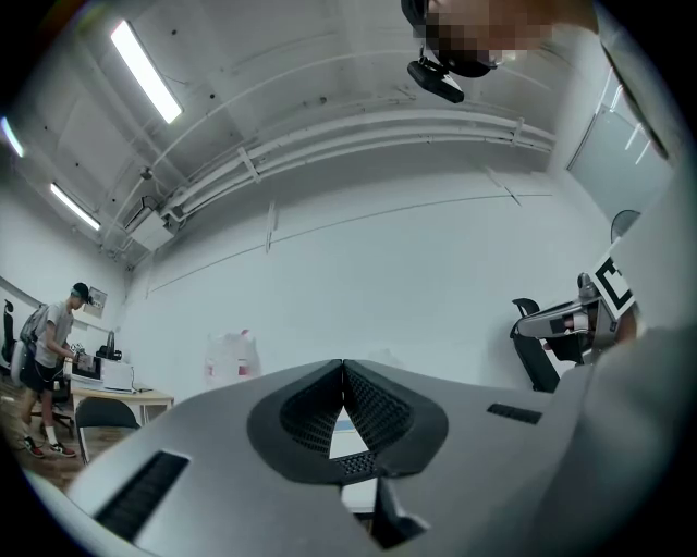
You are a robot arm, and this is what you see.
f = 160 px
| farther target (the spot at pixel <378, 247>, the spot at pixel <230, 150>) | spot at pixel <230, 150> |
| far object the spot at pixel <459, 341> vs the spot at pixel <232, 240> | spot at pixel <232, 240> |
| the spot at pixel <316, 235> distance from viewpoint (m) | 1.37 |
| the spot at pixel <317, 190> range from camera (m) | 1.68 |
| depth reading for the spot at pixel <399, 255> (m) | 1.14 |
